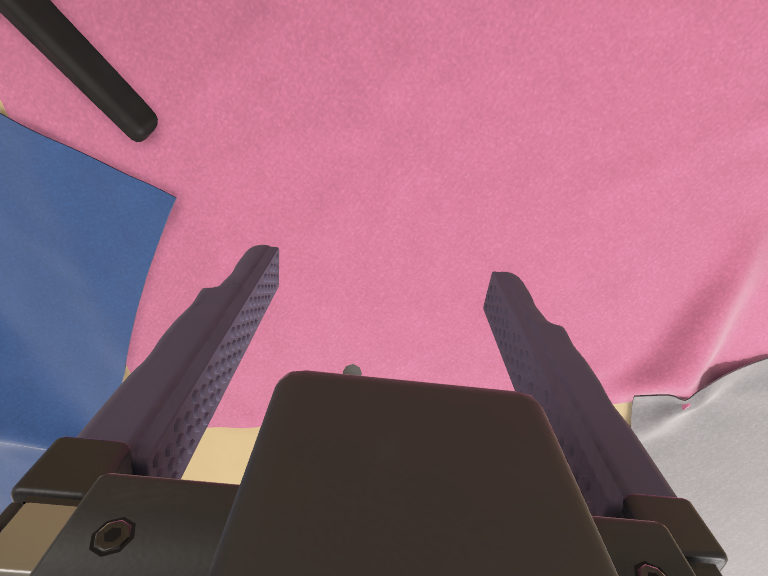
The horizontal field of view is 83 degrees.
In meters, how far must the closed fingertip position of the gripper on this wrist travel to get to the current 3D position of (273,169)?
0.123

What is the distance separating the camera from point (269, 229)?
268 millimetres

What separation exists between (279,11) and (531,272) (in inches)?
8.05

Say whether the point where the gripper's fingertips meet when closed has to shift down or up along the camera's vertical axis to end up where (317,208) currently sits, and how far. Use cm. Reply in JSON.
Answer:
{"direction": "up", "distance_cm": 4.4}

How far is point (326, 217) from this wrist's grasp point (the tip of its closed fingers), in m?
0.108

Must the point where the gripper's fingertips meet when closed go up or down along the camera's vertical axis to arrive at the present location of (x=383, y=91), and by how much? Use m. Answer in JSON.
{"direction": "up", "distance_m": 0.101}

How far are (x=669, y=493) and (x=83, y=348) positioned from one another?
356mm

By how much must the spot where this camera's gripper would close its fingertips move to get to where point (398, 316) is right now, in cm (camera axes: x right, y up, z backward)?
(1.0, -2.3, -12.6)

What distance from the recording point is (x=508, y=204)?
0.259 meters

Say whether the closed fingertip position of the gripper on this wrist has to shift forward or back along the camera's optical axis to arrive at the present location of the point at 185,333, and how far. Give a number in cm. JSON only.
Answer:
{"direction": "back", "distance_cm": 6.2}

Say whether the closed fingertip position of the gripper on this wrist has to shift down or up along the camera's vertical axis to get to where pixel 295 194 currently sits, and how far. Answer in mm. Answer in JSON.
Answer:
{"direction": "up", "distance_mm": 52}

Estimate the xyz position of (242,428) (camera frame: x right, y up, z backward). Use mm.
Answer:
(-113, -113, -347)

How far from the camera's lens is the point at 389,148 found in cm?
24.5

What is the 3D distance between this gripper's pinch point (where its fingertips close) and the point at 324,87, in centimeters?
12.5

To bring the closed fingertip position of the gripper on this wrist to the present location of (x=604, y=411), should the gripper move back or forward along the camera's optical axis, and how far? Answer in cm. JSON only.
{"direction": "back", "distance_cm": 7.0}

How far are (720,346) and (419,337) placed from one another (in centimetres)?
20.7

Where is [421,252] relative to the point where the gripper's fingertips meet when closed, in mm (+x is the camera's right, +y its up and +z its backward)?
(24, 19, -105)

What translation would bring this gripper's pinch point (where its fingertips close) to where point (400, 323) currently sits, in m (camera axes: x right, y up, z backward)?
(0.011, -0.028, -0.129)

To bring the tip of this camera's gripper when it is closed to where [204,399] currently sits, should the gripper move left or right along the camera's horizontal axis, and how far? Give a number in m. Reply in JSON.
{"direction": "left", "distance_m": 0.041}

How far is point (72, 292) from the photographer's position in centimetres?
29.1
